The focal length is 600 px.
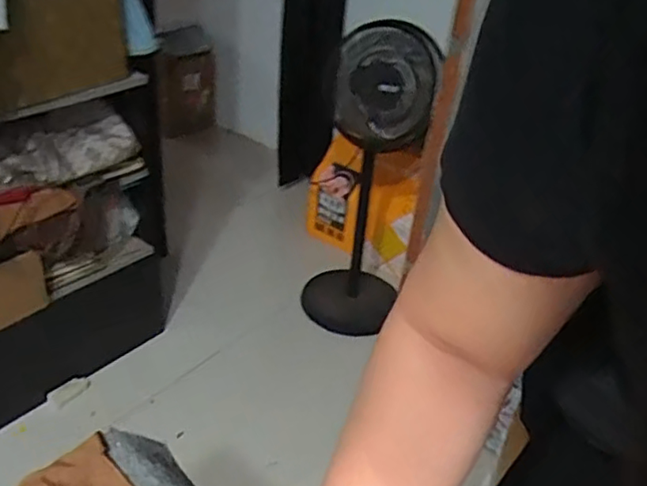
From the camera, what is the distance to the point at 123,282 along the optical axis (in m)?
1.639

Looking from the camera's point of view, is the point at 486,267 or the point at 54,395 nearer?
the point at 486,267

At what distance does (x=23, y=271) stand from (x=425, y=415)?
3.867 feet

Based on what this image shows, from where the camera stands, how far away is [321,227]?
87.05 inches

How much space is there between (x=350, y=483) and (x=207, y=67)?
2.585 m

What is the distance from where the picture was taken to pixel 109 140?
1.422 meters

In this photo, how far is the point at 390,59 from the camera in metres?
1.562

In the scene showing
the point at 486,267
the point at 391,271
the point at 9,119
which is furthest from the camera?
the point at 391,271

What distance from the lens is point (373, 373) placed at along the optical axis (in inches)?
16.31

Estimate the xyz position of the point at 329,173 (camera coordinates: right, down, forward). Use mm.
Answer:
(21, -242, 2104)

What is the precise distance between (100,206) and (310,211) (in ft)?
3.104

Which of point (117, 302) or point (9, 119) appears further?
point (117, 302)

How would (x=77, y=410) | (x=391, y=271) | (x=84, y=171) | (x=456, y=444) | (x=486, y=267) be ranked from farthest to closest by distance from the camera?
(x=391, y=271) → (x=77, y=410) → (x=84, y=171) → (x=456, y=444) → (x=486, y=267)

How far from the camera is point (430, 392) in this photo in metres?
0.395

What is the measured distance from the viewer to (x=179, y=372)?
171.3 cm

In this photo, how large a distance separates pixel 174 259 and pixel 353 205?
2.121 feet

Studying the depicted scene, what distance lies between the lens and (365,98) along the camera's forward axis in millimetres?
1508

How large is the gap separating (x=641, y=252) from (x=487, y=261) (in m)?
0.156

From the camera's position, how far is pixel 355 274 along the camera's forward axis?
2.011 meters

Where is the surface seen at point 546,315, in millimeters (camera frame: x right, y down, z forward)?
(130, 42, 352)

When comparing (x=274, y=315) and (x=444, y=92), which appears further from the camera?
(x=274, y=315)

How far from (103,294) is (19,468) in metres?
0.449

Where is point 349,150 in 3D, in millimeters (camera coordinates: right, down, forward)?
(89, -311, 2033)
